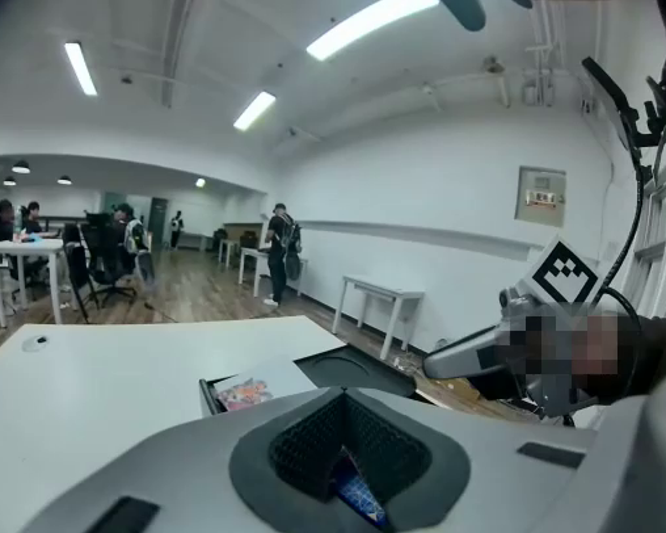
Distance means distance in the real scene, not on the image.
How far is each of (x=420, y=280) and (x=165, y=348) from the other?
89.36 inches

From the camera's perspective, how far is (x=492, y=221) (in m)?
1.614

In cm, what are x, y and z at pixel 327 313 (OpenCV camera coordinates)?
(-9.5, 72.7, 304.7)

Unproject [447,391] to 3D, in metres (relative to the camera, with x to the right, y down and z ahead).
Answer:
(1.034, 1.105, 1.411)

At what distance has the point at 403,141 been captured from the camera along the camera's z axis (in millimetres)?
2365

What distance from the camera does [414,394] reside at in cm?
22.9

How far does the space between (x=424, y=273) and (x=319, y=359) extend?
2125 millimetres

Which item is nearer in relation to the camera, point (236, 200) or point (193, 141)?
point (193, 141)

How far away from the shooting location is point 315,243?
3523 millimetres

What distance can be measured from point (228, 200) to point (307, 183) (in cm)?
312.8

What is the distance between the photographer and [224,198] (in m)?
5.434

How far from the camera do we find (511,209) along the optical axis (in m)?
1.481

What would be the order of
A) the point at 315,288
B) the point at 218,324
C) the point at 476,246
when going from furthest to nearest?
1. the point at 315,288
2. the point at 476,246
3. the point at 218,324

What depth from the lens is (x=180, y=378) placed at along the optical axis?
0.245 m

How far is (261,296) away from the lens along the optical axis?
3.276 metres

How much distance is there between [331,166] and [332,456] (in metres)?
3.716

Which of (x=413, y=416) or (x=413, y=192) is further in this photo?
(x=413, y=192)
